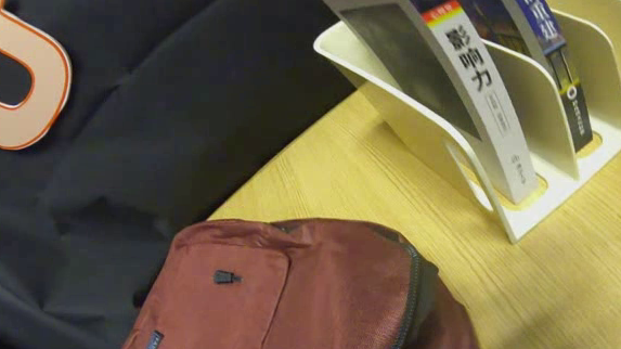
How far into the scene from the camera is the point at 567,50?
0.20m

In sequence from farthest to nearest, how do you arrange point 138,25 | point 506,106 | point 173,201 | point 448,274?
point 173,201, point 138,25, point 448,274, point 506,106

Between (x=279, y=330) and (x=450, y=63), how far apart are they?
0.842 feet

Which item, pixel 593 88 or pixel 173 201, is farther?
pixel 173 201

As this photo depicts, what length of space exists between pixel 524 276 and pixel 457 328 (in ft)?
0.30

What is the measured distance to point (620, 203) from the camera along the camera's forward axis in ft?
0.69

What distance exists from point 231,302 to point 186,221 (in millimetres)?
428

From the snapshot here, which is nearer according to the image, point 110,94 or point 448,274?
point 448,274

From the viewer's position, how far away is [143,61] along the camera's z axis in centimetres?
46.5

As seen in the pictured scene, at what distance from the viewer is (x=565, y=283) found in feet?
0.67

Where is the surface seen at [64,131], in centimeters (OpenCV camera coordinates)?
(-41.6, -11.3, 48.7)

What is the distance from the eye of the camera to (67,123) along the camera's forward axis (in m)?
0.48

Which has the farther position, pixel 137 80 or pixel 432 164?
pixel 137 80

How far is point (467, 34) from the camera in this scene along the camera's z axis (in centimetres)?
18.5

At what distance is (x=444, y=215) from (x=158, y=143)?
472 millimetres

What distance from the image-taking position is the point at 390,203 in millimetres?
398

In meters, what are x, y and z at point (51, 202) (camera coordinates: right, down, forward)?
(-0.503, 0.024, 0.540)

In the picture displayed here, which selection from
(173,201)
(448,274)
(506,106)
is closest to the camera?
(506,106)

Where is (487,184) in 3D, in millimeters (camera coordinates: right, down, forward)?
(115, 3, 208)

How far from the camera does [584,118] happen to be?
0.782 ft

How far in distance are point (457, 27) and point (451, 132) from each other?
3.02 inches

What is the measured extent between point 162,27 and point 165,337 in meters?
0.47

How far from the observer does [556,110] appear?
0.20m
